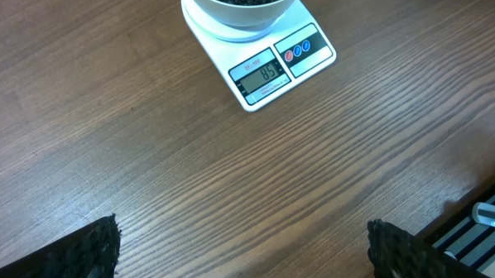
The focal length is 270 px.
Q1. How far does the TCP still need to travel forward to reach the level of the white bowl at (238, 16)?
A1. 25.2 cm

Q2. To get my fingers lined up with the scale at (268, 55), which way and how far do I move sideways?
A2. 2.4 cm right

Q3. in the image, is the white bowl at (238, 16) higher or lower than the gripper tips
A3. higher

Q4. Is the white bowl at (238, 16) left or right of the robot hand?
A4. left

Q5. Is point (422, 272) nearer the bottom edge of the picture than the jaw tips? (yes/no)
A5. yes

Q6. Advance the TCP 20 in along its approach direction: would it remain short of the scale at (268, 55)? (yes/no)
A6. no

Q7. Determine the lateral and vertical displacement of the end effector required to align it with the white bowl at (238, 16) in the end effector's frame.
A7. 1.2 cm left; 6.3 cm up

